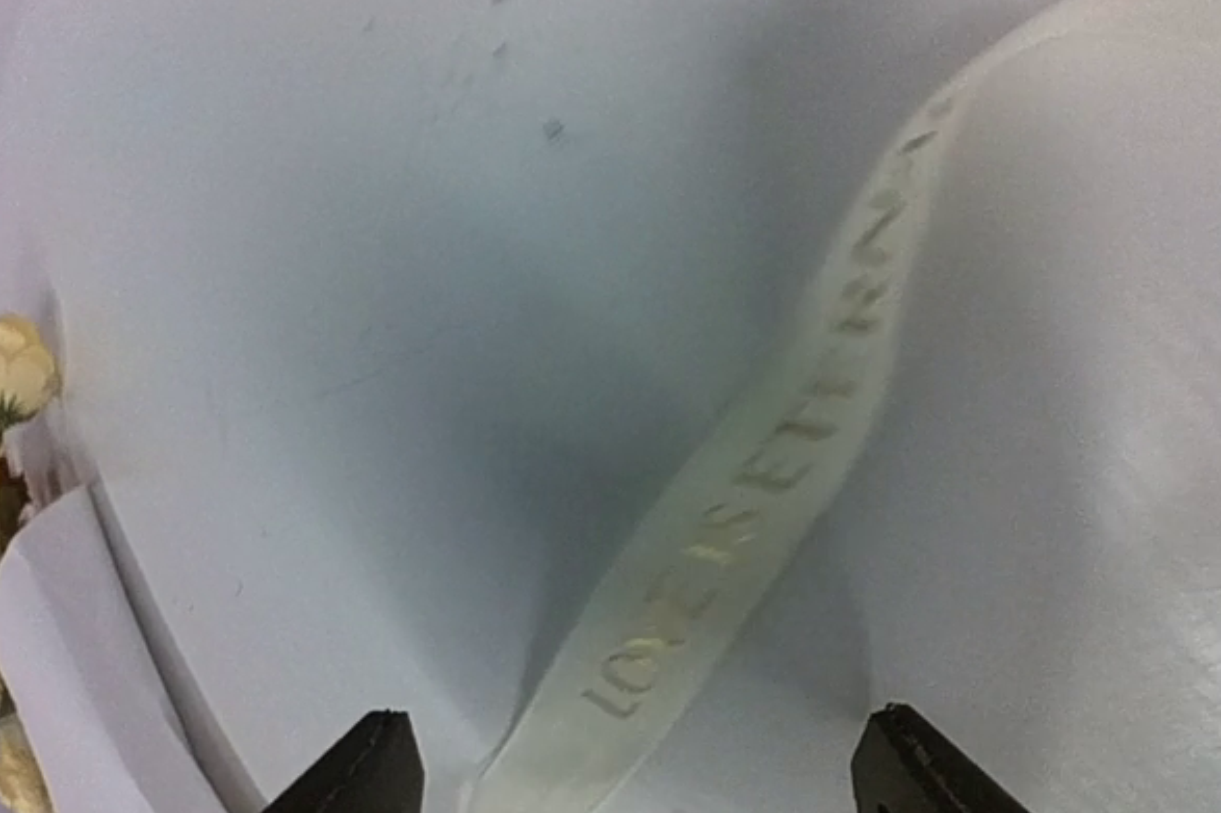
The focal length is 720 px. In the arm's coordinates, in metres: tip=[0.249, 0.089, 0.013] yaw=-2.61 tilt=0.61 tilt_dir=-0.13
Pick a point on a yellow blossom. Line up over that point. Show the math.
Yellow blossom: pixel (11, 364)
Where the gripper would land: (713, 682)
Error right in the picture ≈ -0.283 m
Error up in the picture ≈ 0.049 m
Picture right, in the arm's axes = (cos(yaw), sin(yaw)) = (cos(-2.61), sin(-2.61)) = (-0.862, -0.507)
Picture up, in the arm's axes = (-sin(yaw), cos(yaw)) = (0.507, -0.862)
Move = error right × picture right + error up × picture up = -0.283 × (-0.862, -0.507) + 0.049 × (0.507, -0.862) = (0.269, 0.101) m
Goal = tip + move = (0.249, 0.089) + (0.269, 0.101) = (0.518, 0.190) m
Distance to move = √(0.269² + 0.101²) = 0.287 m
Lined up before moving (within 0.02 m)? 0.287 ≥ 0.02, so no
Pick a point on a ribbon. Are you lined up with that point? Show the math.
Ribbon: pixel (756, 493)
Where the gripper would land: (713, 682)
Error right in the picture ≈ 0.006 m
Error up in the picture ≈ 0.034 m
Picture right, in the arm's axes = (cos(yaw), sin(yaw)) = (cos(-2.61), sin(-2.61)) = (-0.862, -0.507)
Picture up, in the arm's axes = (-sin(yaw), cos(yaw)) = (0.507, -0.862)
Move = error right × picture right + error up × picture up = 0.006 × (-0.862, -0.507) + 0.034 × (0.507, -0.862) = (0.012, -0.032) m
Goal = tip + move = (0.249, 0.089) + (0.012, -0.032) = (0.261, 0.057) m
Distance to move = √(0.012² + (-0.032)²) = 0.034 m
Lined up (within 0.02 m)? 0.034 ≥ 0.02, so no
